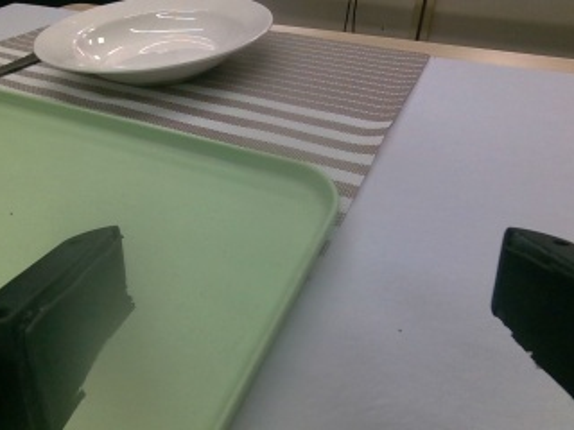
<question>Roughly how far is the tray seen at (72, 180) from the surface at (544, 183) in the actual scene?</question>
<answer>About 10.9 inches, straight-line.</answer>
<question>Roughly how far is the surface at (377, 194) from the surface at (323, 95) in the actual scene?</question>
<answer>About 4.7 inches, straight-line.</answer>
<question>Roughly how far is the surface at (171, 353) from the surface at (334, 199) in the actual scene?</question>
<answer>About 4.2 inches, straight-line.</answer>
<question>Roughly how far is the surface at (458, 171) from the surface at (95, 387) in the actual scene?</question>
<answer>About 8.6 inches, straight-line.</answer>
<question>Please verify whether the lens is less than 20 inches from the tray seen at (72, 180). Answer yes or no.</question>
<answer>yes</answer>
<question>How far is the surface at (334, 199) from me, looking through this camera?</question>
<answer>8.0 inches.</answer>
